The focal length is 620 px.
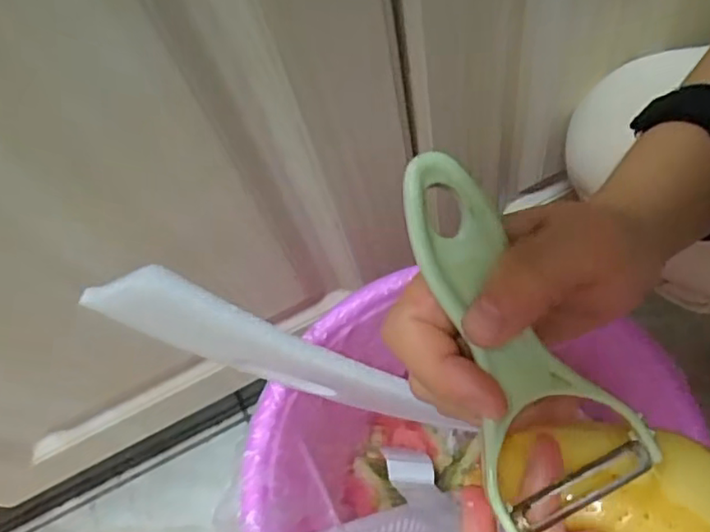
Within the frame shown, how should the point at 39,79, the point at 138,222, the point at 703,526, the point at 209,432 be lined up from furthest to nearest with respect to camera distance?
the point at 209,432 > the point at 138,222 > the point at 39,79 > the point at 703,526

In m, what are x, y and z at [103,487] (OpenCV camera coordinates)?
(-0.248, 0.222, 0.637)

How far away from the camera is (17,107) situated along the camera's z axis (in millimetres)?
256

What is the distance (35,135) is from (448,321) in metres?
0.19

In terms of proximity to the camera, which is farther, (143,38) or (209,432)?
(209,432)

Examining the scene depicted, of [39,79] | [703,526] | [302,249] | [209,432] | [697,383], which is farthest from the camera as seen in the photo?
[209,432]

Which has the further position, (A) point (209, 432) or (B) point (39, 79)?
(A) point (209, 432)

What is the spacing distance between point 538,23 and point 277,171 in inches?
7.52

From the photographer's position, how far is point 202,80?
0.29m

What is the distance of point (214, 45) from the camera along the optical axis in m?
0.28

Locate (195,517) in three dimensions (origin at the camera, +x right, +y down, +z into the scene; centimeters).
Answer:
(-15.2, 24.4, 60.6)

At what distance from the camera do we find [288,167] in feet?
1.20

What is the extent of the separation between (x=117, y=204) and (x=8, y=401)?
187 mm

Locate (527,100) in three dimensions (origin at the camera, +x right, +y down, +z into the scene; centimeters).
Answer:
(12.4, -11.9, 43.7)

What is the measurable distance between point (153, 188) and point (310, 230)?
127mm

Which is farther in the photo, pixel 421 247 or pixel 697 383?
pixel 697 383

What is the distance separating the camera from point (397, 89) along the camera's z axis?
1.196ft

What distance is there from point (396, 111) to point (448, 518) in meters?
0.26

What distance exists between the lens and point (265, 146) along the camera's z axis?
34.2 cm

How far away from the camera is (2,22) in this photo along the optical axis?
0.23 metres

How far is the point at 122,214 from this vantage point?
1.051ft

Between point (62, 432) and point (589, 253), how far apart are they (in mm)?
438

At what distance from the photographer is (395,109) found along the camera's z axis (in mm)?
374
